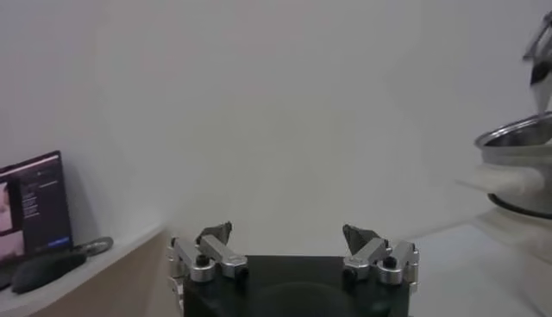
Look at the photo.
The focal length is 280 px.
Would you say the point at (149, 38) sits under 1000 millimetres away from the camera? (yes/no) yes
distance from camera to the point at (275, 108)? 65.4 centimetres from the camera.
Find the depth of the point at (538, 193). About 27.8 centimetres from the camera.
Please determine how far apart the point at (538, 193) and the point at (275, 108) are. approx 48.3 centimetres
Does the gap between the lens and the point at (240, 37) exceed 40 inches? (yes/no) no
